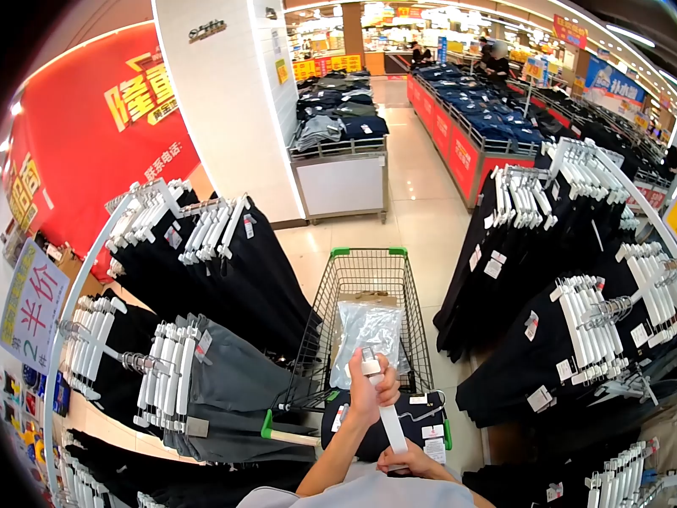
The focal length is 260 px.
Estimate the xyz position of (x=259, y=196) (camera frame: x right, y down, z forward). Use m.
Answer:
(-0.745, -0.539, 2.302)

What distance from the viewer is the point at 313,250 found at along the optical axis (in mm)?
2386

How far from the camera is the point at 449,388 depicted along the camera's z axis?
141.7 cm

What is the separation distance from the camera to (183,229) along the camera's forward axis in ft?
2.811

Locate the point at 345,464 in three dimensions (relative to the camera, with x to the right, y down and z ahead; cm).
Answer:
(-0.1, 37.8, 35.5)

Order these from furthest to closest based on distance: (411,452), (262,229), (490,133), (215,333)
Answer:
(490,133) → (262,229) → (215,333) → (411,452)

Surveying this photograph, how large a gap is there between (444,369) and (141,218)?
1.842 metres

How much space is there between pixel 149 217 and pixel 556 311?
1309 mm

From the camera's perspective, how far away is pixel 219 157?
6.339 feet

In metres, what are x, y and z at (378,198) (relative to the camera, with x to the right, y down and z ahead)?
(0.329, -0.468, 2.139)

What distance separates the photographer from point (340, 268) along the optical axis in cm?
126.7

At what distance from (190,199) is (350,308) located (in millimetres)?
903

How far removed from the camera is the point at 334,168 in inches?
77.49

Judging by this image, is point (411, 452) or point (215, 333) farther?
point (215, 333)

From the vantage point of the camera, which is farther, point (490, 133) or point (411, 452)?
point (490, 133)

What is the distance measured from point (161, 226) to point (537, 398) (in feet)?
4.414

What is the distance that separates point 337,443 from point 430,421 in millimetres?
314

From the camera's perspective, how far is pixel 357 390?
0.374m

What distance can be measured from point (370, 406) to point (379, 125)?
1.899 meters

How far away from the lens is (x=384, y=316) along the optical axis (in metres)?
1.262

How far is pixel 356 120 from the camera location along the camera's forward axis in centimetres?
184.4

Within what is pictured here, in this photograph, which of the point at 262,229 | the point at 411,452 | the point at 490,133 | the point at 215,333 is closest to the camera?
the point at 411,452
